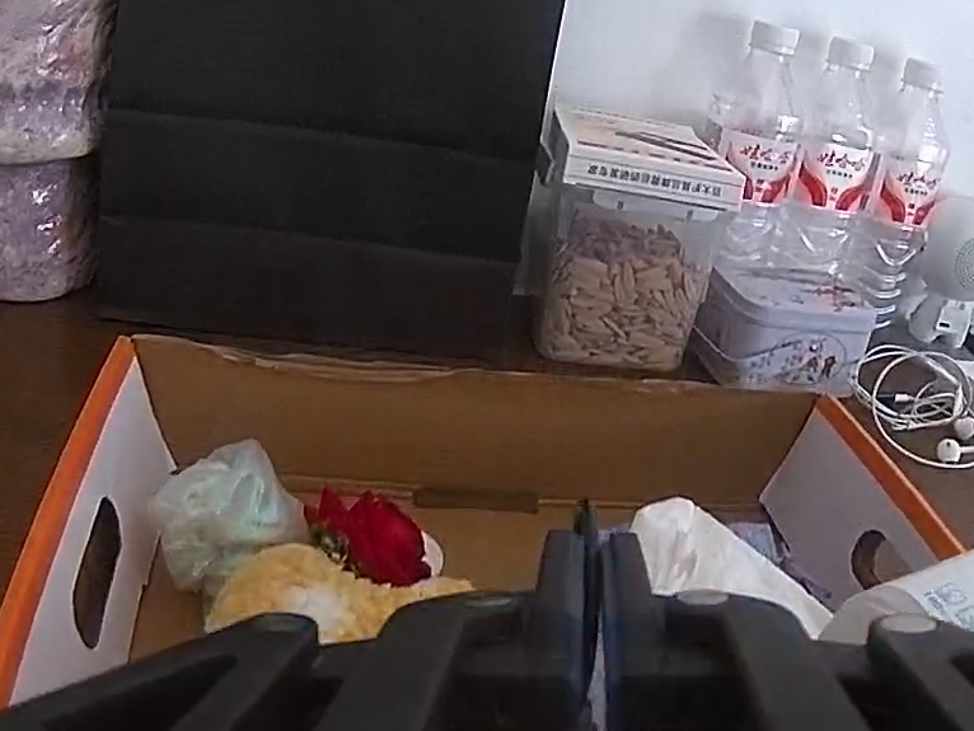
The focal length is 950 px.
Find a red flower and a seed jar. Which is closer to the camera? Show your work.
Red flower: at (378, 534), depth ≈ 31.5 cm
Seed jar: at (619, 286), depth ≈ 57.4 cm
Depths: 31.5 < 57.4
Closer: red flower
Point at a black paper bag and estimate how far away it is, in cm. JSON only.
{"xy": [346, 83], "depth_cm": 50.2}
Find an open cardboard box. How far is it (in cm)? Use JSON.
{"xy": [143, 413], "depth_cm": 36.2}
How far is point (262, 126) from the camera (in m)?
0.502
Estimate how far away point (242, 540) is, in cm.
30.7
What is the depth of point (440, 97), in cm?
51.3
